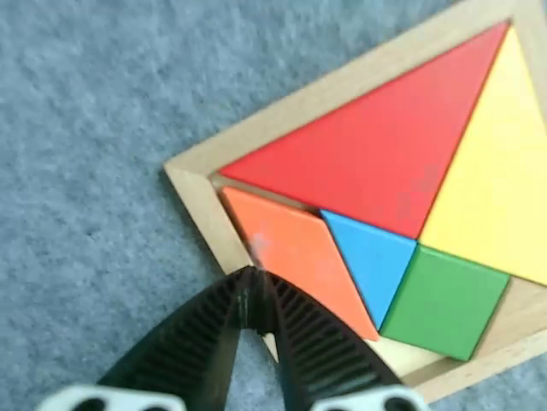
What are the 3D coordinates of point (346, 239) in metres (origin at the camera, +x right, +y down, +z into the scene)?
(0.021, 0.011, 0.127)

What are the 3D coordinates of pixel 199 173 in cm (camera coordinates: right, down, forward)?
(-2.6, -1.0, 12.1)

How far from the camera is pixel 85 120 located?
0.406 feet

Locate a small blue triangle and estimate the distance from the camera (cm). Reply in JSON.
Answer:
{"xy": [376, 256], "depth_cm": 12.8}

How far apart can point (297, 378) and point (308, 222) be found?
5.4 centimetres

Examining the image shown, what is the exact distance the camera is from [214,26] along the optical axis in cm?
11.8

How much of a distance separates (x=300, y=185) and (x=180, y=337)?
5.7 cm

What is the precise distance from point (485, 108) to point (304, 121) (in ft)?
0.18

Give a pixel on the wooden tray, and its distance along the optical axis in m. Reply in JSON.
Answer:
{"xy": [342, 90], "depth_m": 0.116}

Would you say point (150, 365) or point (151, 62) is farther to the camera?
point (151, 62)

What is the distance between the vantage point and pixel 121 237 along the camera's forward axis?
5.28 inches

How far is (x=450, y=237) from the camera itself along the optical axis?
0.13 meters

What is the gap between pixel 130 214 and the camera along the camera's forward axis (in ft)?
0.43

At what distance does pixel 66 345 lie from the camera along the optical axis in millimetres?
143

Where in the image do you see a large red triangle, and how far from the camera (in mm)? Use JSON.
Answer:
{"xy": [376, 145], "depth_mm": 120}

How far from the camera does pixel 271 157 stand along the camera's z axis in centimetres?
12.0

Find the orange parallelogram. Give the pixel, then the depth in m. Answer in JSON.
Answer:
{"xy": [294, 256], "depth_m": 0.129}

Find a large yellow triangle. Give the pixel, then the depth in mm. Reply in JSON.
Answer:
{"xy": [491, 188], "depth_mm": 124}

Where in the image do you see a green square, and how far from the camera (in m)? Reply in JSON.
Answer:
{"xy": [444, 300], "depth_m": 0.133}

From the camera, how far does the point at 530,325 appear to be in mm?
138

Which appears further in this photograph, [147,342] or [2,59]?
[2,59]

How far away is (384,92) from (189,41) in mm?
61

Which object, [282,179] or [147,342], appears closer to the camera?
[147,342]
